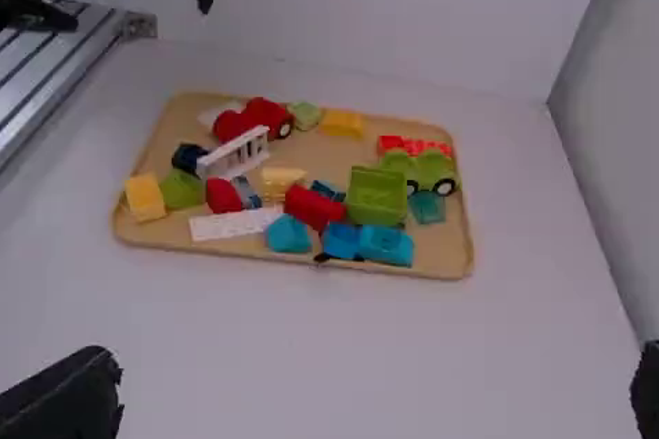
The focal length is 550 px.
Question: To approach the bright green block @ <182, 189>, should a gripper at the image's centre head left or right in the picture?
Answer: left

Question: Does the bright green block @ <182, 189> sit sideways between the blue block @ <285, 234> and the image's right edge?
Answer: no

